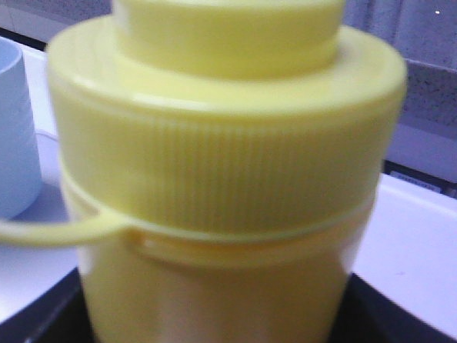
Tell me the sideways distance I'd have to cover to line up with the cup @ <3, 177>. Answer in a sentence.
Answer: To be in line with the cup @ <3, 177>, the fingertips should slide 0.106 m to the left.
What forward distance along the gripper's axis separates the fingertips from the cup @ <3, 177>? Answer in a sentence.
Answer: For the fingertips to be even with the cup @ <3, 177>, the arm must advance 0.080 m.
